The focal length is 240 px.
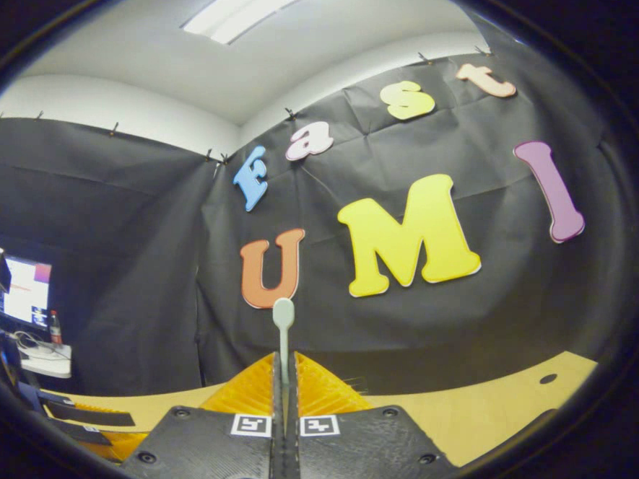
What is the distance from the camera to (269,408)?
0.07 metres

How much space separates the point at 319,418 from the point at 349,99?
1220 mm

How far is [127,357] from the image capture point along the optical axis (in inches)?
25.00

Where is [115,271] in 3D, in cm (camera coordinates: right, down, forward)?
(-95.6, 16.3, 77.2)

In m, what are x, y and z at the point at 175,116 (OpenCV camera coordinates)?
(-1.302, -1.373, 1.591)

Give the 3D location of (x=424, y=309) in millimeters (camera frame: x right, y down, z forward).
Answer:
(275, 195, 524)

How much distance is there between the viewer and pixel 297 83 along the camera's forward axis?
195.4 cm

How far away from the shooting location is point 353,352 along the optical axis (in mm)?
576

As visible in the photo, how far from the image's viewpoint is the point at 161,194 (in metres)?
1.11

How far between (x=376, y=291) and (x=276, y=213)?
0.57 meters

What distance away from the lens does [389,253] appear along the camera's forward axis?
2.094ft

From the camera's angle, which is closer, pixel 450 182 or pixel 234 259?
pixel 450 182

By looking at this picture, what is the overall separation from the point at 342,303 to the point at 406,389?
35.3 cm

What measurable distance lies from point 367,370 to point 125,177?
60.23 inches

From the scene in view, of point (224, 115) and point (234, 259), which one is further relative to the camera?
point (224, 115)

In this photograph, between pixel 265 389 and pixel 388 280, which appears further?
pixel 388 280

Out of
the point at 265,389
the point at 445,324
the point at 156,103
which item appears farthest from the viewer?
the point at 156,103

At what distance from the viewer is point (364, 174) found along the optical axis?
77.5 cm

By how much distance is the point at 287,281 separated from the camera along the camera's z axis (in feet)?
2.68

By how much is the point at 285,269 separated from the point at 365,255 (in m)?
0.32

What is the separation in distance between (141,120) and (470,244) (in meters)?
2.32

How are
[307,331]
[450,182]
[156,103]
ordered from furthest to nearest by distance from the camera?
1. [156,103]
2. [307,331]
3. [450,182]

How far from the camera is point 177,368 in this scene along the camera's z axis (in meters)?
0.81
